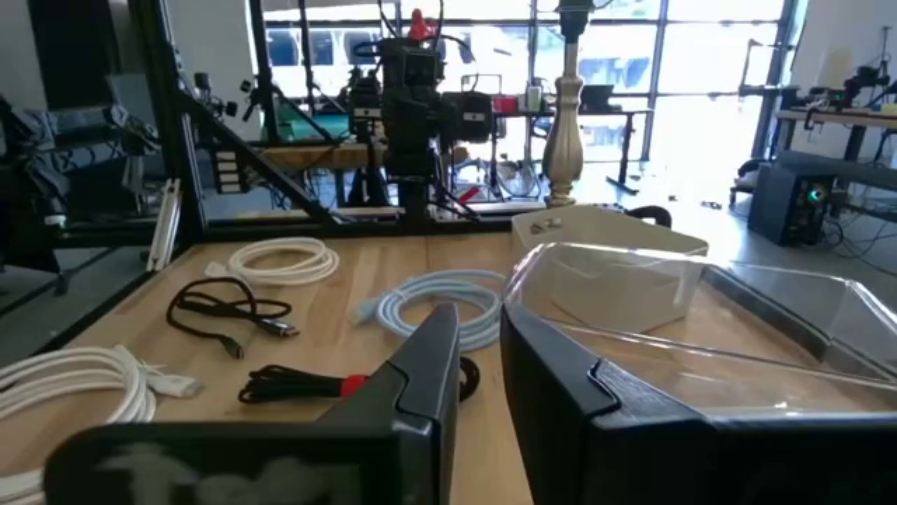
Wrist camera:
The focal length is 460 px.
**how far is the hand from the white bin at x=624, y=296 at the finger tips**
37.0 cm

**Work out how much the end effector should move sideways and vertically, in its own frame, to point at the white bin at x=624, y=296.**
right 16.1 cm / down 14.2 cm

